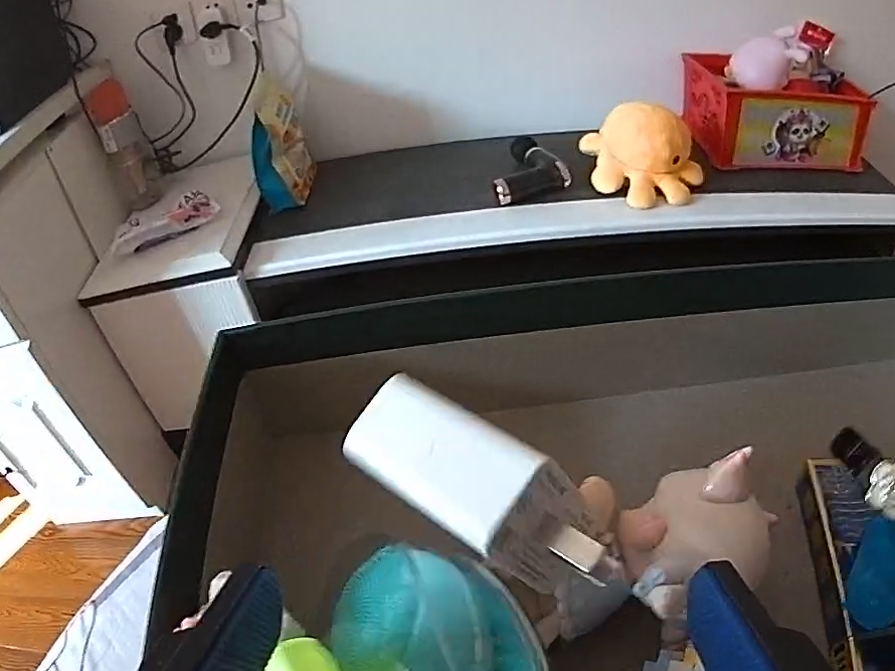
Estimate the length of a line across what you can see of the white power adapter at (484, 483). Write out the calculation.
Real span: about 2.3 cm
Edge pixels: (448, 533), (518, 440)
Apparent span = sqrt((518 - 448)^2 + (533 - 440)^2) = 116 px
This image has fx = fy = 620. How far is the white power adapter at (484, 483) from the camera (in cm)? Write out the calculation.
Distance = focal length * real span / apparent span = 620 * 2.3 / 116 = 12.3 cm
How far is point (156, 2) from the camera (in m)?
0.837
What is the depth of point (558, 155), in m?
1.010
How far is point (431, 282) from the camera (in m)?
0.924
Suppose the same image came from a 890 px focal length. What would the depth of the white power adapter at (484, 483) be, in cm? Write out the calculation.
Distance = focal length * real span / apparent span = 890 * 2.3 / 116 = 17.6 cm
